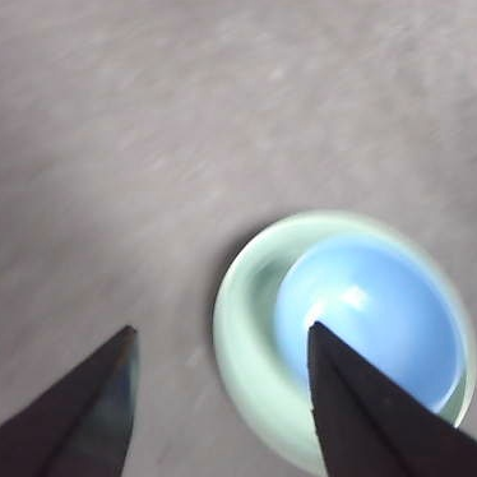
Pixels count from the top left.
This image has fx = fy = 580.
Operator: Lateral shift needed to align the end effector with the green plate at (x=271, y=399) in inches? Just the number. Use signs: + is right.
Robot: 1.3
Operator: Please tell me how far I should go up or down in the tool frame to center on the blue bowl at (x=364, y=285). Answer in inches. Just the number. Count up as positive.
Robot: -6.0
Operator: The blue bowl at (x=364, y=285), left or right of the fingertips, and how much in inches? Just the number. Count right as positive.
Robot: 4.3
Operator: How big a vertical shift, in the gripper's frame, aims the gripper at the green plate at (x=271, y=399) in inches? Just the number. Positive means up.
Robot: -8.2
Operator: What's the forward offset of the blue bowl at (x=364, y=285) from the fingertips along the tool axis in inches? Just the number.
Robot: 12.0
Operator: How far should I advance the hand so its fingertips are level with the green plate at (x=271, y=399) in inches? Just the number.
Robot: 9.3
